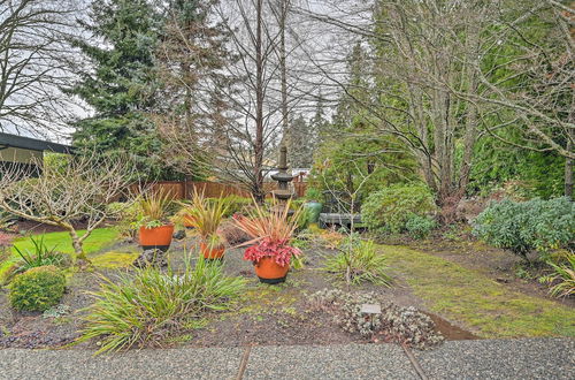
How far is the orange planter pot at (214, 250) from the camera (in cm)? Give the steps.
Opposite edges: (199, 250), (224, 252)
True span ≈ 39.1 cm
Apparent span = √((224 - 199)² + (252 - 250)²) = 25 px
Focal length ≈ 310 px
Distance = focal length · true span / apparent span = 310 · 39.1 / 25 = 484.8 cm
